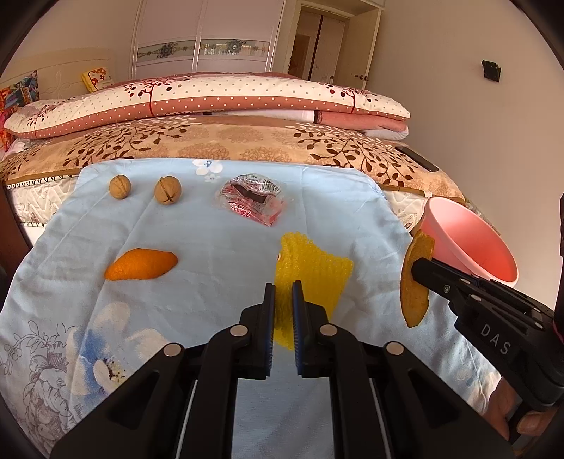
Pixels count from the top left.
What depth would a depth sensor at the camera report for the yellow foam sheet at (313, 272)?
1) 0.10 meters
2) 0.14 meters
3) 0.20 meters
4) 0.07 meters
2

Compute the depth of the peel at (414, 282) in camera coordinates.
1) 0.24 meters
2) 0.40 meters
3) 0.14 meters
3

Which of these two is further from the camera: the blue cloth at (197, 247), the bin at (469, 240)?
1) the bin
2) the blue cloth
1

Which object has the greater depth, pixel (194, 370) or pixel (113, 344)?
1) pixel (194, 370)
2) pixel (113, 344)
2

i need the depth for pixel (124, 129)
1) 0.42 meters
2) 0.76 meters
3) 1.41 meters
1

